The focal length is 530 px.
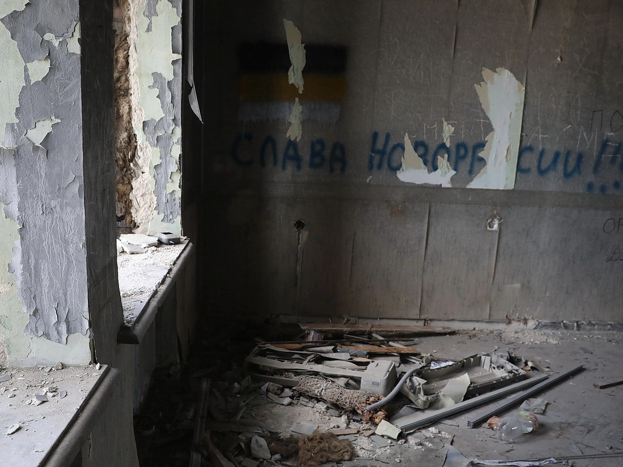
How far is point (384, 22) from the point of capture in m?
4.44

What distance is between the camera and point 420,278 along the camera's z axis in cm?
493

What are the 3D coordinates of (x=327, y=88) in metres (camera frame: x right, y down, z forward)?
(0.13, -1.22, 4.51)

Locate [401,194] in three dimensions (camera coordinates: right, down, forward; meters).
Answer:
(0.79, -0.35, 4.73)

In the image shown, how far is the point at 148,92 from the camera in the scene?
135 inches

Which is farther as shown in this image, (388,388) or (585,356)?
(585,356)

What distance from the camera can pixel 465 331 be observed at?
501 centimetres

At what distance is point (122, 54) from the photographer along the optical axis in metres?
3.38

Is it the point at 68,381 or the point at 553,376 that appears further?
the point at 553,376

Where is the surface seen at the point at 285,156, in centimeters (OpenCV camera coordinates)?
(-23, -67, 460)

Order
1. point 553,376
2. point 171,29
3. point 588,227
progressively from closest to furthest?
point 171,29, point 553,376, point 588,227

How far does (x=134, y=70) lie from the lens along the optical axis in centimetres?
341

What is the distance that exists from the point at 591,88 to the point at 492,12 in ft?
3.66

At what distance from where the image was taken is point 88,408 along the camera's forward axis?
144 centimetres

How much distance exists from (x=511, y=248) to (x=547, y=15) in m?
2.02

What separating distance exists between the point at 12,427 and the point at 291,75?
144 inches

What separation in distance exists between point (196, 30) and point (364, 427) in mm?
3080

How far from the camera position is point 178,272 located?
2.88 metres

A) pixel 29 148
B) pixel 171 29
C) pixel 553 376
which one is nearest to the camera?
pixel 29 148

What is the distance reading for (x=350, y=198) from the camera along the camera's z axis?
472 cm

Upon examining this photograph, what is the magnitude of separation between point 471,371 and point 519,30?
2862 millimetres

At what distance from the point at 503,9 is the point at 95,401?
442 centimetres
